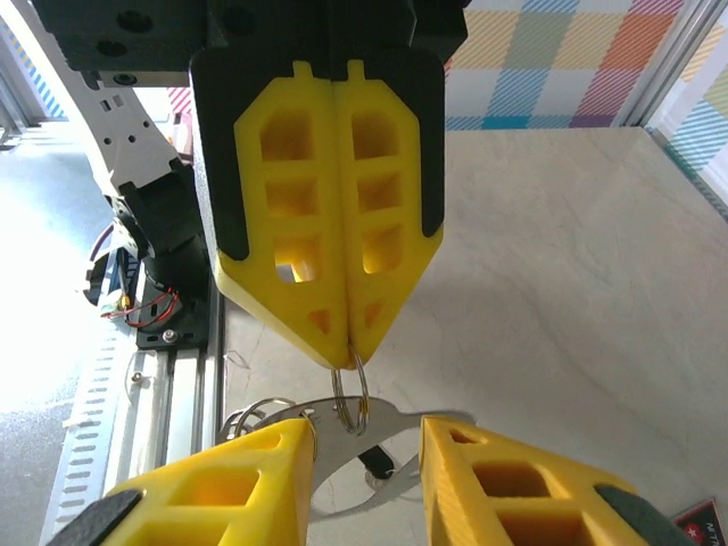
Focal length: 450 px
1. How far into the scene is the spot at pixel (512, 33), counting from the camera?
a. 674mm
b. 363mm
a. 674mm
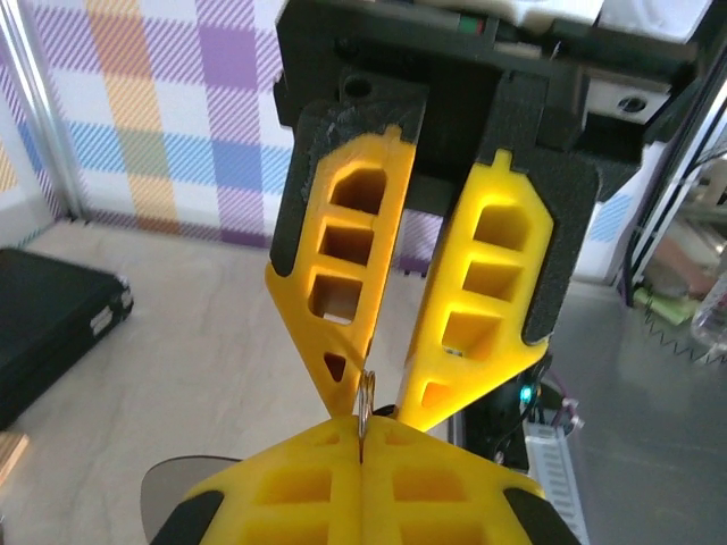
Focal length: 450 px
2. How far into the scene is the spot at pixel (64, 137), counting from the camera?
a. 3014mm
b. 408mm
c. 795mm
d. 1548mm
c. 795mm
